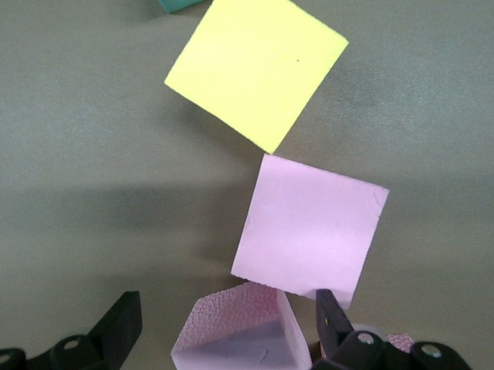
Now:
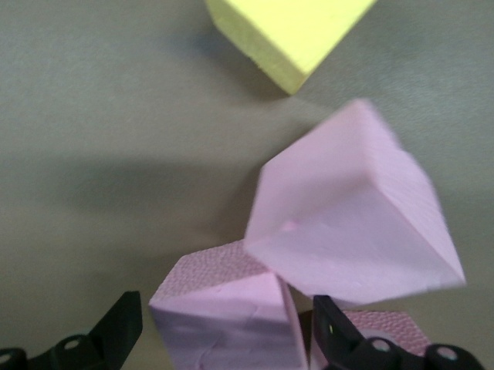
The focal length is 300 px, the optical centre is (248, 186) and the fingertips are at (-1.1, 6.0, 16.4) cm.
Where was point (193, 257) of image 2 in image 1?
[208, 300]
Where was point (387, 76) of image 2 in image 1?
[353, 124]
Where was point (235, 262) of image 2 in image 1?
[245, 307]
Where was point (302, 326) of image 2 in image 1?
[314, 357]
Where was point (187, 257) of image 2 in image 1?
[202, 301]
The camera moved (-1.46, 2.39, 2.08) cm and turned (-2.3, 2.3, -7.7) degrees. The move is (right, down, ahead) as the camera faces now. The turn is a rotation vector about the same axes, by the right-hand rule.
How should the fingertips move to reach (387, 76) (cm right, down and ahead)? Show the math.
Match in image 1: (353, 124)
Lens distortion: small
With the camera's turn undone = (353, 124) rotated by (2.3, -2.3, 7.7) degrees = (349, 126)
Shift in y = 126 - 76 = 50 px
Pixels from centre = 126 - 186 = -60 px
Depth = (focal length · move down - pixels from centre · move ahead) / shift = (300 · 2.39 - (-60) · 2.08) / 50 = (717 - (-124.8)) / 50 = 841.8 / 50 = 16.8 cm
Right of the camera = (x - centre x) · depth / focal length = (387 - 248) · 16.8 / 300 = 7.8 cm
Down from the camera = (y - centre y) · depth / focal length = (76 - 186) · 16.8 / 300 = -6.2 cm
Offset = (right, down, depth) - fingertips = (7.8, -6.2, 16.8) - (-1.1, 6.0, 16.4) = (8.9, -12.2, 0.4) cm
Between the fingers? no
